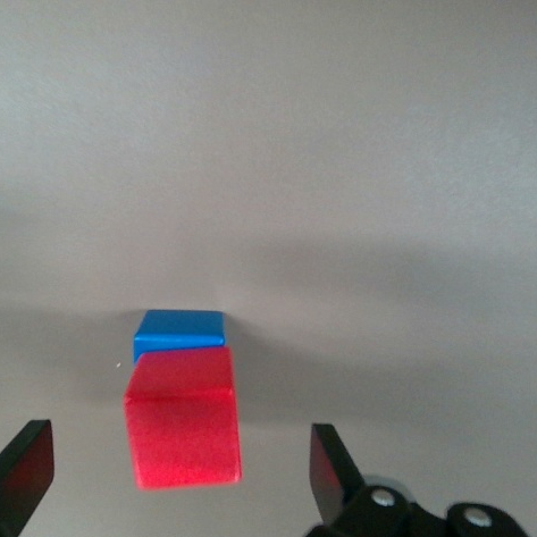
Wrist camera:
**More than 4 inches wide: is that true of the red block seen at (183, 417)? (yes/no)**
No.

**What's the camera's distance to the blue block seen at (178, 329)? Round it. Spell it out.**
Ten inches.

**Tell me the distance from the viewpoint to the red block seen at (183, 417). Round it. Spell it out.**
Seven inches.

